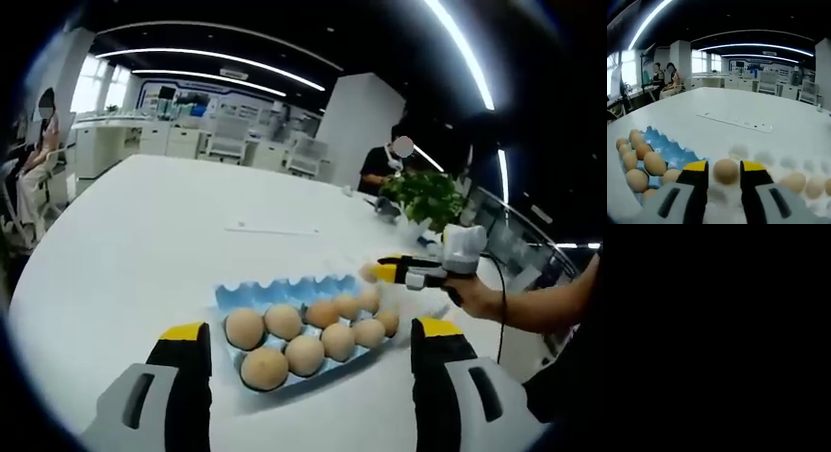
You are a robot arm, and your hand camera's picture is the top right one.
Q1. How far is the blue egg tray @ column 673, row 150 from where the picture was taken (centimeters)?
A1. 18.2 cm

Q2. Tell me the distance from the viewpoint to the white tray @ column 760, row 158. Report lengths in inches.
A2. 7.1 in

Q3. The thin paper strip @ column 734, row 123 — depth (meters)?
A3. 0.332 m

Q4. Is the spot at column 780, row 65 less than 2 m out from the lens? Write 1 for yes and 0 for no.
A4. 0

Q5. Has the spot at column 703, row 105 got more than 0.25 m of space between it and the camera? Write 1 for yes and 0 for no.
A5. 1

